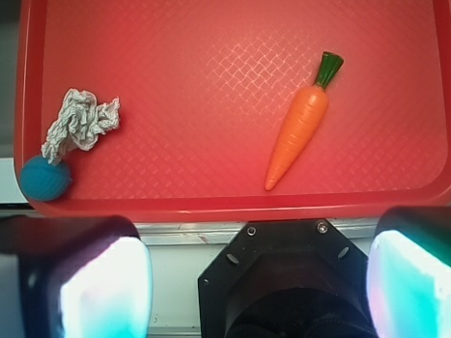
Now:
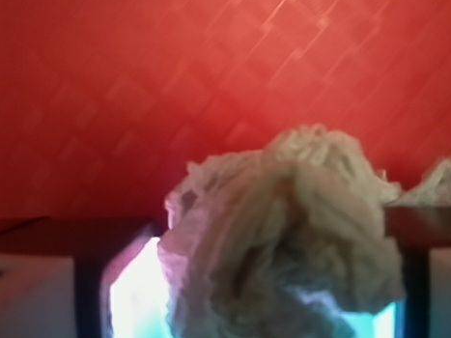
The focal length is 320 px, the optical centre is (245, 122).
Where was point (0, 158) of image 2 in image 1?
[26, 113]
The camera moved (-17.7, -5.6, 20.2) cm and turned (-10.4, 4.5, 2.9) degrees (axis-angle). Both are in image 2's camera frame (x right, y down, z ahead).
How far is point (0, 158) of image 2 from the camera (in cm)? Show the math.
Same point in image 1: (26, 113)
Lens distortion: too large to triangulate
Depth by eye ~ 6.3 cm
